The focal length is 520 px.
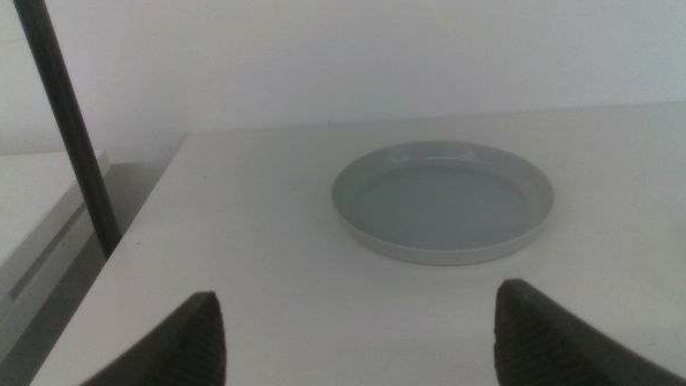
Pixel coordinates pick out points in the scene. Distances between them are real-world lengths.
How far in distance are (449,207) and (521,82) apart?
24.0 cm

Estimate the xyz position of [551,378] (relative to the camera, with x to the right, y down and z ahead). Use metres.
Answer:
(0.036, 0.032, 0.089)

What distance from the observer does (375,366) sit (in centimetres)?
30.7

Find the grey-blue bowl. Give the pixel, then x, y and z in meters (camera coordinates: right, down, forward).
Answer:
(444,199), at (0.090, 0.006, 0.461)

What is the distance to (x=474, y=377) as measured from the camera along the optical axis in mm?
294

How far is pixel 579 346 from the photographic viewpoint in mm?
84

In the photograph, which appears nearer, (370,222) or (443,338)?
(443,338)

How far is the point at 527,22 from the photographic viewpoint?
569 millimetres

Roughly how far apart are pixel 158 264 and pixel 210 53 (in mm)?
284

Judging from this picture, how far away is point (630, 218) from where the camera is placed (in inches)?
16.41

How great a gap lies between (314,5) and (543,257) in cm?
36.0

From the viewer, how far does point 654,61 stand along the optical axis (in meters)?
0.585

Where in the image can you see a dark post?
[62, 114]

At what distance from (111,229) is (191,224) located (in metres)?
0.067

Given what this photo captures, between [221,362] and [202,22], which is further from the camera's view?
[202,22]

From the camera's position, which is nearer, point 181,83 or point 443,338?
point 443,338

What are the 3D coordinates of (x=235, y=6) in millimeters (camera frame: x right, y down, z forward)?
(-117, -203, 571)

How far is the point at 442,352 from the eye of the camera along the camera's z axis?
1.025 ft

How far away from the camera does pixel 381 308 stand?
0.351 meters
